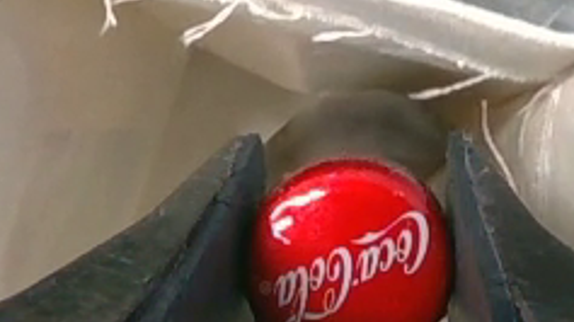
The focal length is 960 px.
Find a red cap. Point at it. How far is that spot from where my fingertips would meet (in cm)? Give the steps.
Where the fingertips would meet: at (352, 163), depth ≈ 14.9 cm
Red cap: at (328, 219), depth ≈ 10.9 cm
Forward = object depth - fingertip depth = 10.9 - 14.9 = -4.0 cm
Right of the fingertips ≈ -0.1 cm
Down from the fingertips ≈ 0.1 cm
Straight-line distance = sqrt(forward^2 + right^2 + down^2) = sqrt((-4.0)^2 + (-0.1)^2 + 0.1^2) = 4.0 cm
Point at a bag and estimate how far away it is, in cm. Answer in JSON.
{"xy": [10, 61], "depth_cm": 22.6}
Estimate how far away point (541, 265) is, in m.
0.098
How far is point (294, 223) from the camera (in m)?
0.105
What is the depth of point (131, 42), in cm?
30.8
